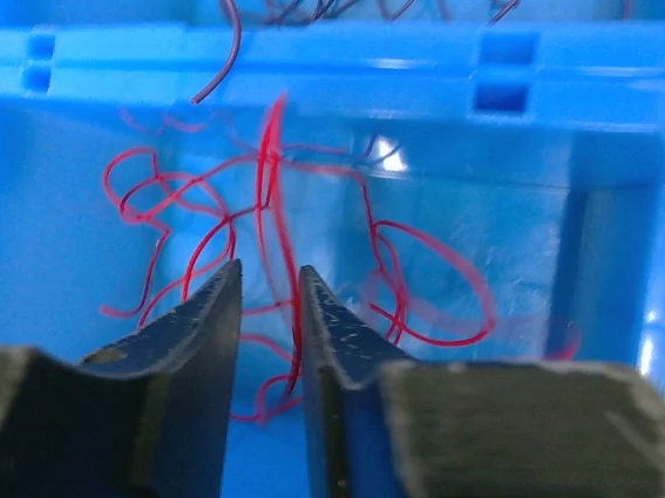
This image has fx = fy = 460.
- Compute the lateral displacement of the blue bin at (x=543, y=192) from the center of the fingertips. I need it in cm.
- right by 11.4 cm
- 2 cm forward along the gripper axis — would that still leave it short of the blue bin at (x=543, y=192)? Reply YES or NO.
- YES
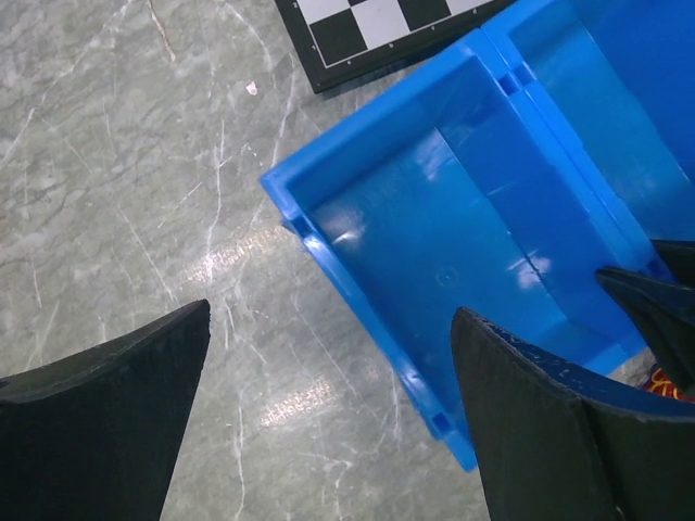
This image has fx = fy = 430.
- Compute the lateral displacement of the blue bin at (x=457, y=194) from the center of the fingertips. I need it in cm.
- right by 9.6 cm
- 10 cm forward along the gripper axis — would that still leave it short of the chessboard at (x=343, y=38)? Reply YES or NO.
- YES
